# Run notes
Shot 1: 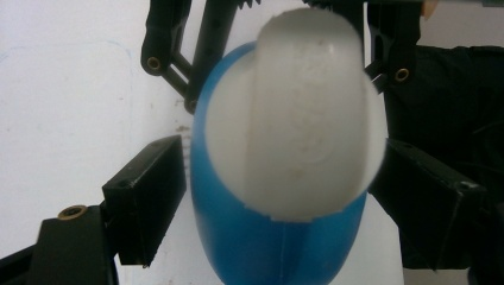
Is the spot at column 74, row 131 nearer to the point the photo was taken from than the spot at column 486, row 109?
Yep.
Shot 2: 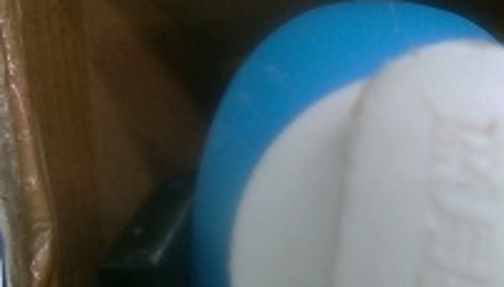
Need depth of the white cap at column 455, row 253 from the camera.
5.8 centimetres.
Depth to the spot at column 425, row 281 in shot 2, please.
5.8 centimetres.
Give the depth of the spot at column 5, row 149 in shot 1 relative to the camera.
30.6 centimetres.
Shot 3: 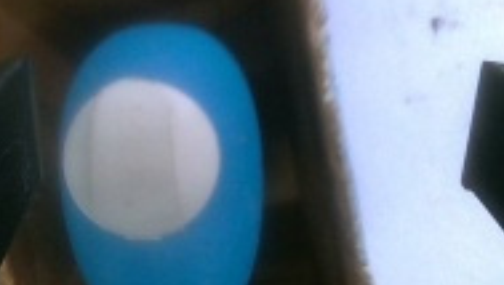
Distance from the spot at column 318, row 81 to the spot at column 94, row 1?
11.7 centimetres.
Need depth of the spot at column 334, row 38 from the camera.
30.9 centimetres.
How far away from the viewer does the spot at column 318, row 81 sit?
14.7 centimetres.
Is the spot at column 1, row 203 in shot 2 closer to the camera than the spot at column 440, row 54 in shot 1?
Yep.
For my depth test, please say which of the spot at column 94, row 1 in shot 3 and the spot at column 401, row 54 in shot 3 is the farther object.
The spot at column 401, row 54 in shot 3.
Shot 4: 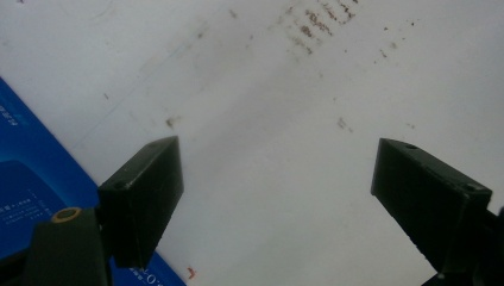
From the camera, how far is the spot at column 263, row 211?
22.5 centimetres.
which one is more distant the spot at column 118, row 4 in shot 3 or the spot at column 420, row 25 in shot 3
The spot at column 420, row 25 in shot 3.
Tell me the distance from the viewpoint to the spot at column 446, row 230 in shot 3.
31.4 centimetres.
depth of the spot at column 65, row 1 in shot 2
10.3 centimetres.
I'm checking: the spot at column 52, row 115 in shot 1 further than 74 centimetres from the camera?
Nope.
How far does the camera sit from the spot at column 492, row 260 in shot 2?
5.8 centimetres.
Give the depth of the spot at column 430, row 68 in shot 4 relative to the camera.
21.1 centimetres.
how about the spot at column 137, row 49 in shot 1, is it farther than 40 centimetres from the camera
Nope.
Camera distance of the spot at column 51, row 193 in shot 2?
8.7 centimetres.
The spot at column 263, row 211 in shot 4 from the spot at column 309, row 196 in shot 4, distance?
4.2 centimetres.
